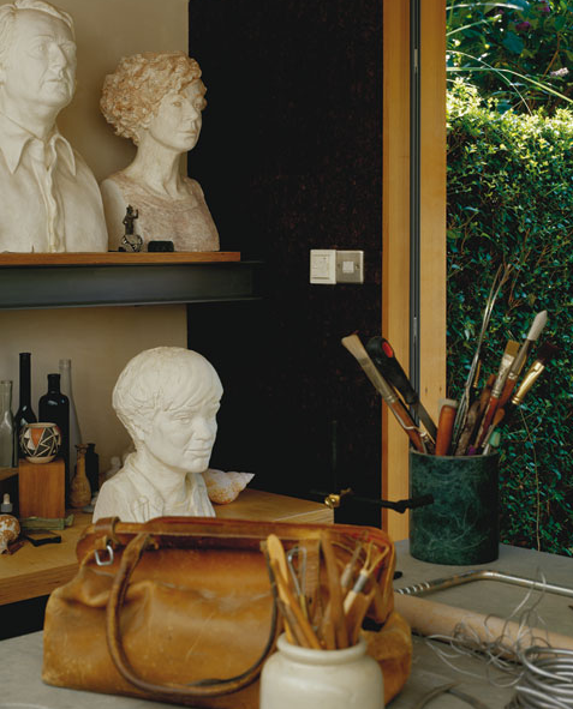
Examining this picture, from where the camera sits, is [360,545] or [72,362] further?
[72,362]

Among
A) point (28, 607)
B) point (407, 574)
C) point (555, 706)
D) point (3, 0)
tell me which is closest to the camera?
point (555, 706)

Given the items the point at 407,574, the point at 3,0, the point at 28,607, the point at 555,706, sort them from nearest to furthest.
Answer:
the point at 555,706 < the point at 407,574 < the point at 28,607 < the point at 3,0

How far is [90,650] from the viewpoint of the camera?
1.13 m

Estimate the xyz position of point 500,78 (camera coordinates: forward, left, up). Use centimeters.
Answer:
(346, -75, 96)

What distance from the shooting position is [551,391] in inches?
137

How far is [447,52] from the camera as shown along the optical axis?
3.44 meters

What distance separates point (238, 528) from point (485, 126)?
9.04ft

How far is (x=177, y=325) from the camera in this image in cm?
370

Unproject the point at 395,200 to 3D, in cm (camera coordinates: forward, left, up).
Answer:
(303, -33, 47)

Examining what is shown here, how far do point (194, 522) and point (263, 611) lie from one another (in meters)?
0.14

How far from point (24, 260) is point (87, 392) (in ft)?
2.56

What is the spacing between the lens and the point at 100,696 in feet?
3.73

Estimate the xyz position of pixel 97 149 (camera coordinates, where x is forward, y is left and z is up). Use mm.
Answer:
(3395, 643, 701)

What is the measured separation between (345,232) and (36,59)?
1052 mm

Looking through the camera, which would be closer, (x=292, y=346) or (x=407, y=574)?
(x=407, y=574)

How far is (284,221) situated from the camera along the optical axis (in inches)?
132

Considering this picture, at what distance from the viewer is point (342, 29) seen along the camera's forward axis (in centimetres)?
312

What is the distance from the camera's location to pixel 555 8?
11.2 feet

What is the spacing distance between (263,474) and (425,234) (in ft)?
3.40

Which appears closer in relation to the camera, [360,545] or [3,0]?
[360,545]

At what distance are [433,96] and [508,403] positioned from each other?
1.70 meters

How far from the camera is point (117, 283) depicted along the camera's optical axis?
9.77 feet
